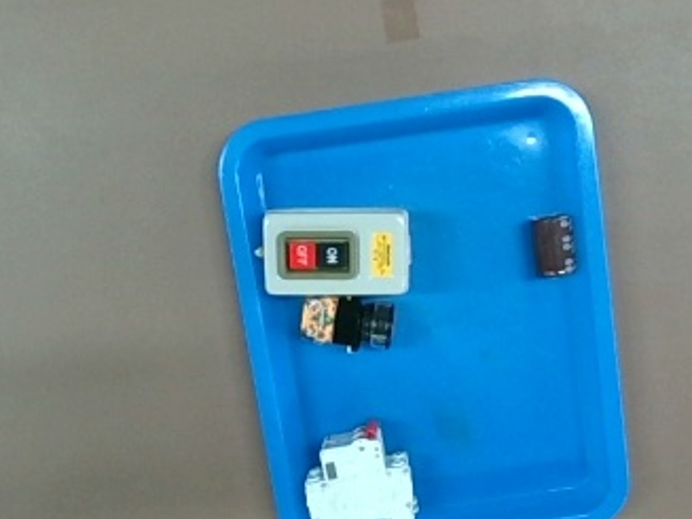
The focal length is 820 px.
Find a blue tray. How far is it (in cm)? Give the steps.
Location: (498, 384)
Edge pixels: (250, 349), (610, 297)
Span in pixels = sqrt((610 - 250)^2 + (349 - 297)^2) = 364 px
Actual span ≈ 26.2 cm
Depth = focal length * actual span / span in pixels = 820 * 26.2 / 364 = 59.0 cm
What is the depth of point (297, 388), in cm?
62.5
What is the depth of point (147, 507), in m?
0.646
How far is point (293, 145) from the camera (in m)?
0.588
